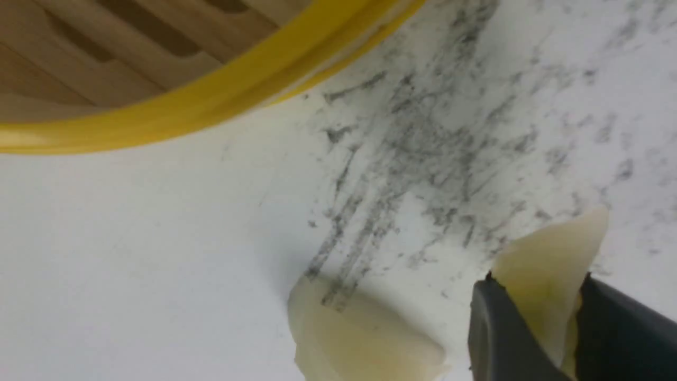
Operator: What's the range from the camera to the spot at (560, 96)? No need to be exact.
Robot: 5 inches.
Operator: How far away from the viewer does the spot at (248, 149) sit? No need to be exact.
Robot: 6 inches.
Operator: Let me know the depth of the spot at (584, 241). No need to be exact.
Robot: 5 inches.
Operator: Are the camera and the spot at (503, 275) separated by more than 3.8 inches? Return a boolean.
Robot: True
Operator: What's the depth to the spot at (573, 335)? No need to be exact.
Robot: 4 inches.
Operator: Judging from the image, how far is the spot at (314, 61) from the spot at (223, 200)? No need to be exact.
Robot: 3 inches.
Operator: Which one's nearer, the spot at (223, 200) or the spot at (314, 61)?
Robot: The spot at (314, 61).
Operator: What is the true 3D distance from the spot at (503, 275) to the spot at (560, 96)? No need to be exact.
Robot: 2 inches.
